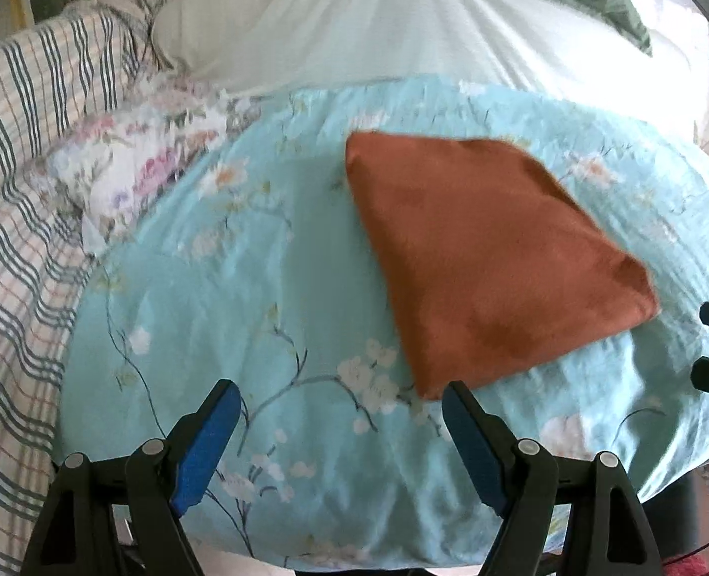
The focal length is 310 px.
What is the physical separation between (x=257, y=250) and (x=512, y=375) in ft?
0.866

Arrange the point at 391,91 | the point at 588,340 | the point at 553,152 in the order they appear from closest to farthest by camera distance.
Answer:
the point at 588,340 → the point at 553,152 → the point at 391,91

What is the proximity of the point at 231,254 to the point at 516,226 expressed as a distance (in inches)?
11.15

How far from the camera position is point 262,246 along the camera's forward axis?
31.5 cm

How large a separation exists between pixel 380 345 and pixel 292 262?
12.4cm

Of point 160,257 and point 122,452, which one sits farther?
point 160,257

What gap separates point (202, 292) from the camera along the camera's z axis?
0.283m

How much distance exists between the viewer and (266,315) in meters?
0.256

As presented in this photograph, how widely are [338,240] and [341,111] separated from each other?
31.7 centimetres

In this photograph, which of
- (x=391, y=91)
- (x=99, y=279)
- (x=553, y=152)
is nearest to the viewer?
(x=99, y=279)

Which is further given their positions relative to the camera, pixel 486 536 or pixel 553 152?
pixel 553 152

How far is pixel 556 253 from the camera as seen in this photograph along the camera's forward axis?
0.217m

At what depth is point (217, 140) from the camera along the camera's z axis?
0.492 metres

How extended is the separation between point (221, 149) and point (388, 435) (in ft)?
1.705

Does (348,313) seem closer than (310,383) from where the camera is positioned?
No

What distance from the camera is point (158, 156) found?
416mm

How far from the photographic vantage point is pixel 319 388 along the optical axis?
0.684ft

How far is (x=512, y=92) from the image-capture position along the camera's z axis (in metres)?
0.489

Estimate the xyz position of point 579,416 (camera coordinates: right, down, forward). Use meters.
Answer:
(0.163, 0.089, 0.164)

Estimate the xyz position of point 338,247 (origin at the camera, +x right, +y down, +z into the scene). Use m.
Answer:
(-0.015, -0.040, 0.299)

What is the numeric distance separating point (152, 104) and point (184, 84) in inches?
5.72

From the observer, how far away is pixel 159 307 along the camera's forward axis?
27.7cm

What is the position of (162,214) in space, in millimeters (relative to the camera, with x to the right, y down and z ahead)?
(-282, -112, 388)
